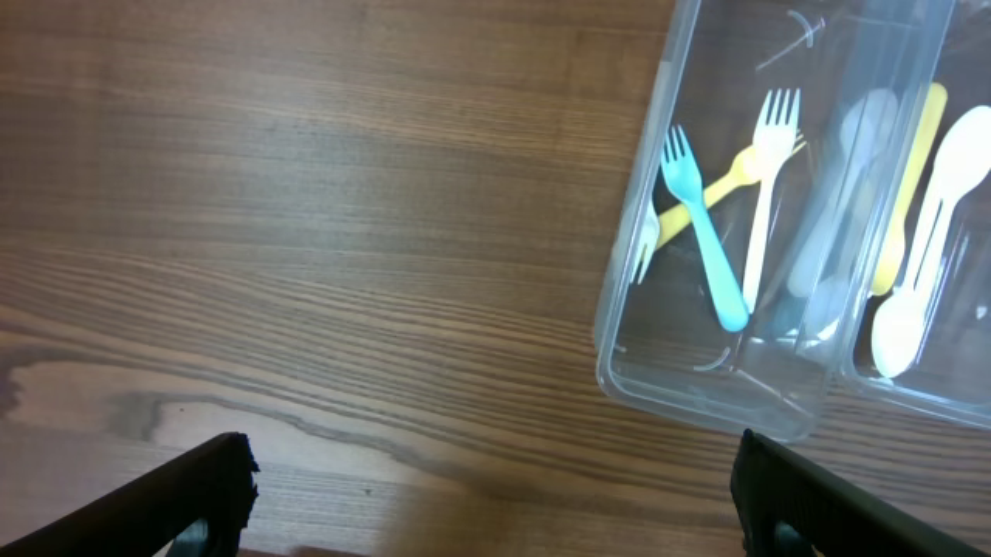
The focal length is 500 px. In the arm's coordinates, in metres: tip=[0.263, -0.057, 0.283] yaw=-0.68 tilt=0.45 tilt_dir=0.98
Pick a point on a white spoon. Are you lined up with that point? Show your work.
White spoon: at (869, 121)
Going straight down, the gripper lands at: (512, 319)
Offset right in the picture ≈ 0.269 m
Offset up in the picture ≈ 0.154 m
Picture right, in the arm's axes = (cos(yaw), sin(yaw)) = (cos(-0.68), sin(-0.68)) = (0.778, -0.629)
Picture up, in the arm's axes = (-sin(yaw), cos(yaw)) = (0.629, 0.778)
Move = offset right × picture right + offset up × picture up = 0.269 × (0.778, -0.629) + 0.154 × (0.629, 0.778) = (0.306, -0.049) m
Goal = tip + move = (0.263, -0.057) + (0.306, -0.049) = (0.569, -0.106) m
Distance to move = √(0.306² + (-0.049)²) = 0.310 m
Lined up (within 0.02 m)? 0.310 ≥ 0.02, so no
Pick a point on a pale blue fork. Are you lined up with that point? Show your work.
Pale blue fork: at (678, 169)
Going straight down, the gripper lands at: (512, 319)
Offset right in the picture ≈ 0.126 m
Offset up in the picture ≈ 0.117 m
Picture right, in the arm's axes = (cos(yaw), sin(yaw)) = (cos(-0.68), sin(-0.68)) = (0.778, -0.629)
Picture up, in the arm's axes = (-sin(yaw), cos(yaw)) = (0.629, 0.778)
Move = offset right × picture right + offset up × picture up = 0.126 × (0.778, -0.629) + 0.117 × (0.629, 0.778) = (0.172, 0.012) m
Goal = tip + move = (0.263, -0.057) + (0.172, 0.012) = (0.435, -0.045) m
Distance to move = √(0.172² + 0.012²) = 0.172 m
Lined up (within 0.02 m)? 0.172 ≥ 0.02, so no
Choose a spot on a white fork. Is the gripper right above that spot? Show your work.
White fork: at (776, 130)
Going straight down, the gripper lands at: (512, 319)
Offset right in the picture ≈ 0.200 m
Offset up in the picture ≈ 0.147 m
Picture right, in the arm's axes = (cos(yaw), sin(yaw)) = (cos(-0.68), sin(-0.68)) = (0.778, -0.629)
Picture up, in the arm's axes = (-sin(yaw), cos(yaw)) = (0.629, 0.778)
Move = offset right × picture right + offset up × picture up = 0.200 × (0.778, -0.629) + 0.147 × (0.629, 0.778) = (0.248, -0.011) m
Goal = tip + move = (0.263, -0.057) + (0.248, -0.011) = (0.511, -0.068) m
Distance to move = √(0.248² + (-0.011)²) = 0.248 m
Lined up (within 0.02 m)? 0.248 ≥ 0.02, so no
